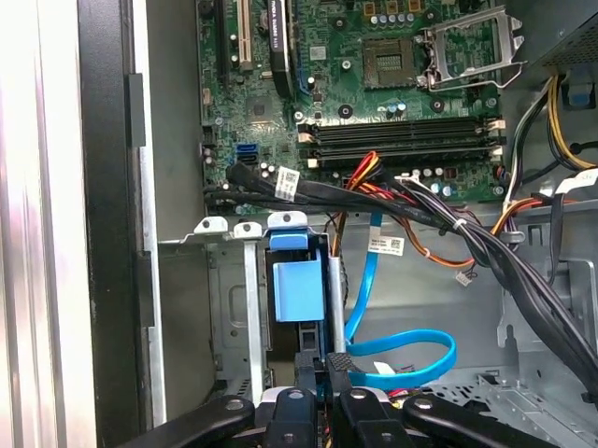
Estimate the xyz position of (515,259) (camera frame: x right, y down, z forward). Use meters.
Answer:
(0.132, 0.019, 0.223)

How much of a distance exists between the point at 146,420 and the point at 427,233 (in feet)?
0.81

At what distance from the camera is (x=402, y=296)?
0.32m

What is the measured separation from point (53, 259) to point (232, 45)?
24.7cm

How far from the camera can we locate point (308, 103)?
1.008ft

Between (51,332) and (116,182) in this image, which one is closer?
(116,182)

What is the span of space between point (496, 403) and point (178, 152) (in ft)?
0.94

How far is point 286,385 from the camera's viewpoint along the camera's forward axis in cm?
16.7

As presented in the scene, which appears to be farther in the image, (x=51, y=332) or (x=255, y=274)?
(x=51, y=332)

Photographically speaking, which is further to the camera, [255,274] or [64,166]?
[64,166]

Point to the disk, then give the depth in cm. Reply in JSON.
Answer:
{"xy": [297, 290], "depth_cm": 16.4}

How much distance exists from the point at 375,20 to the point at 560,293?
0.885ft

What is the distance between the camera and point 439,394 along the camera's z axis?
0.29 m

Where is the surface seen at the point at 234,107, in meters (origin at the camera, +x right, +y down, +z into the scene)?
(-0.052, -0.101, 0.309)

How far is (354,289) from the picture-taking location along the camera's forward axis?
1.041 feet

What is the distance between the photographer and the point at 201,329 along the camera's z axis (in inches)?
11.20

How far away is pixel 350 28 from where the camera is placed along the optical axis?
1.010 feet

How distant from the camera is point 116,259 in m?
0.15
